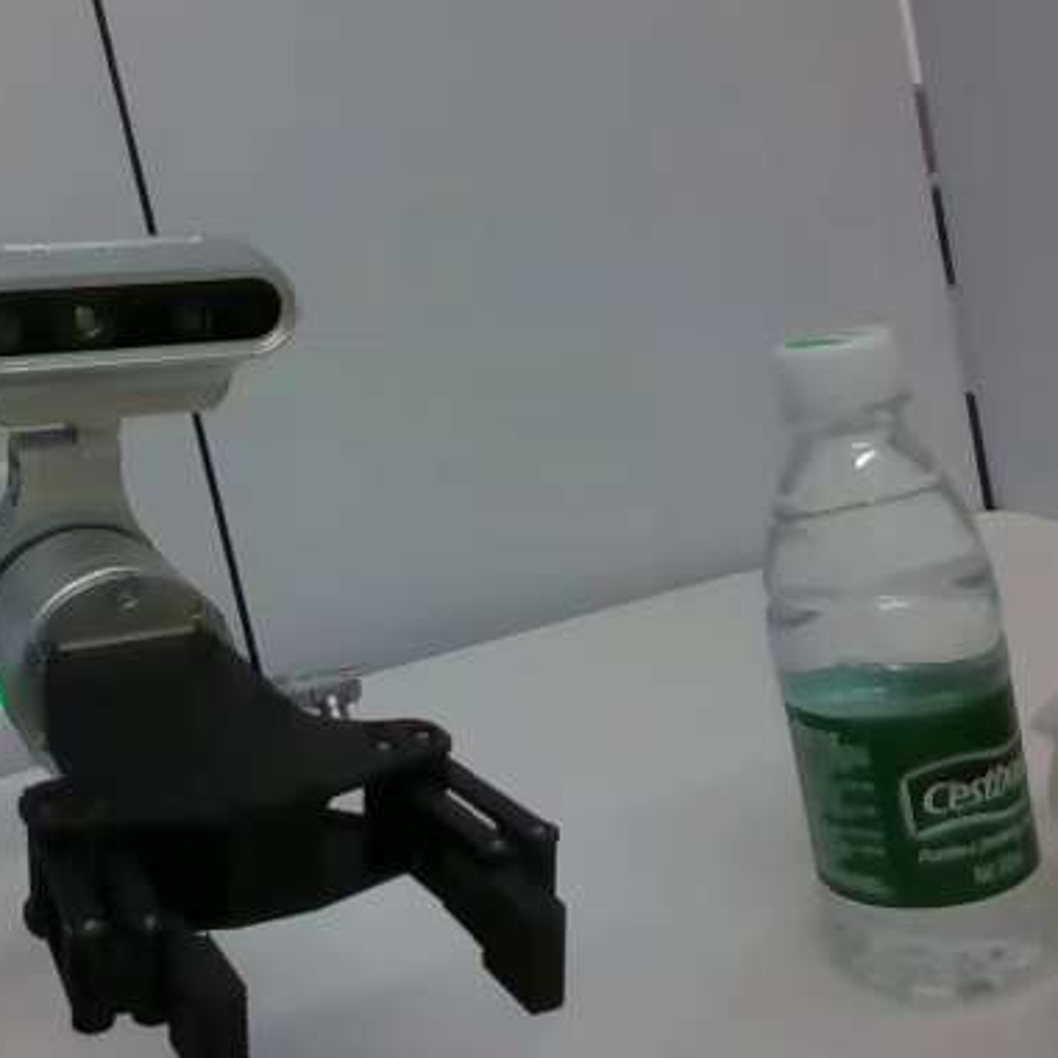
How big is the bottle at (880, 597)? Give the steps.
Physical size ≈ 18.3 cm
Opposite edges: (837, 334), (948, 1002)
Apparent size = √((948 - 837)² + (1002 - 334)²) = 677 px
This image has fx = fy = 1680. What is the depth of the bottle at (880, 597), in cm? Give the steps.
Depth = focal length × physical size / apparent size = 1680 × 18.3 / 677 = 45.4 cm
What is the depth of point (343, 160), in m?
0.874
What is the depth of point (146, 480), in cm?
88.4
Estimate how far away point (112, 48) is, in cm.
85.1
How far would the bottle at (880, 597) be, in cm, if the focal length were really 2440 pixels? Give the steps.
Depth = focal length × physical size / apparent size = 2440 × 18.3 / 677 = 66.0 cm
